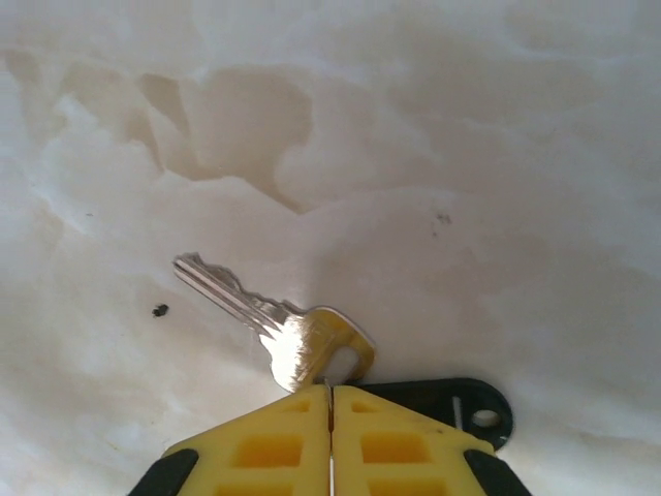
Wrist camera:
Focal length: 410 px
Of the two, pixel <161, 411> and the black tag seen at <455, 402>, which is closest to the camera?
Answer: black tag seen at <455, 402>
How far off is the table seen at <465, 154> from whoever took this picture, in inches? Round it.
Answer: 3
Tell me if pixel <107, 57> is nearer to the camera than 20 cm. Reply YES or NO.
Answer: YES
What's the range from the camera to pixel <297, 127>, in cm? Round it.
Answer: 9
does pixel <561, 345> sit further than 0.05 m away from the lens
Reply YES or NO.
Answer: YES
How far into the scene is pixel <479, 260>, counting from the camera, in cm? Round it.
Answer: 9
